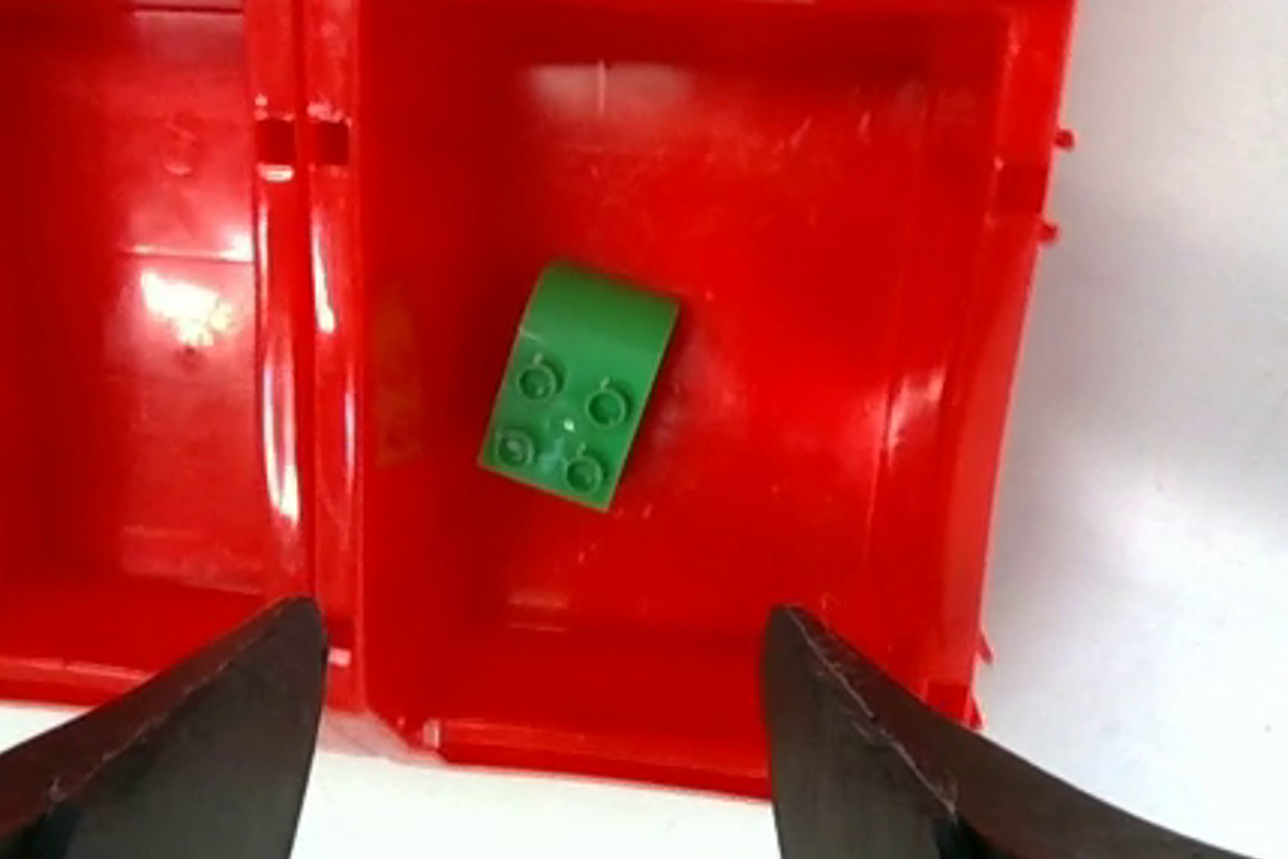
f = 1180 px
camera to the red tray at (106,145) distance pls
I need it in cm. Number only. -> 27.6
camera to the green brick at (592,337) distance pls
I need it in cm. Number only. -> 25.6
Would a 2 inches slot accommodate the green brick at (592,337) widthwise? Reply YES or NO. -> YES
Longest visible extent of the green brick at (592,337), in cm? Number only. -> 4.8
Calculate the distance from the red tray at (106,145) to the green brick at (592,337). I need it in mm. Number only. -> 126
